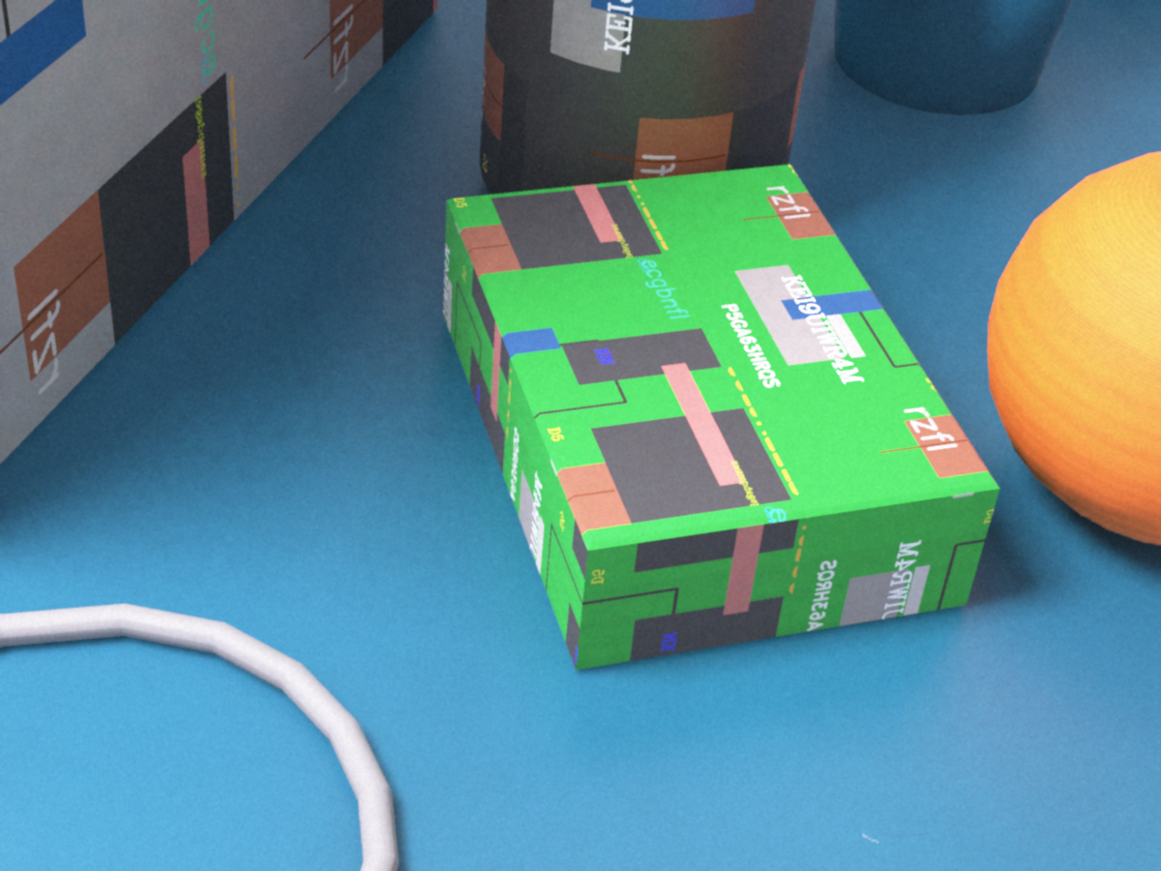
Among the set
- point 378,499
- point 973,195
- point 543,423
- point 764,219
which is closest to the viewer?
point 543,423

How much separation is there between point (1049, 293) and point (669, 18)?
84mm

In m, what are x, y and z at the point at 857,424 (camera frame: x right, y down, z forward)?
(0.044, -0.002, 0.304)

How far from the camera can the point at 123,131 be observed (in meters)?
0.33

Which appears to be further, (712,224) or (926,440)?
(712,224)

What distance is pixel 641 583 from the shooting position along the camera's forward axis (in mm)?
288

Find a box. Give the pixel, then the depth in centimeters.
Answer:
[706, 414], 30.3 centimeters

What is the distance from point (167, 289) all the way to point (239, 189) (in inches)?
1.09

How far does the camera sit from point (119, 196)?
334 mm

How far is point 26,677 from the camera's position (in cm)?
28.9

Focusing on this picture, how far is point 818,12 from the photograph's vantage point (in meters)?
0.46

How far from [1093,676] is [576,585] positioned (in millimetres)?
84

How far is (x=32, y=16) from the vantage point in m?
0.29

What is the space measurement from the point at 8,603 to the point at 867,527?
0.13m

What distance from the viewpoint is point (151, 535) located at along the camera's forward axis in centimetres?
31.3

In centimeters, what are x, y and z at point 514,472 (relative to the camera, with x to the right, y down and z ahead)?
(-1.1, 0.6, 32.0)

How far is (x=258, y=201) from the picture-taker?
1.267 feet
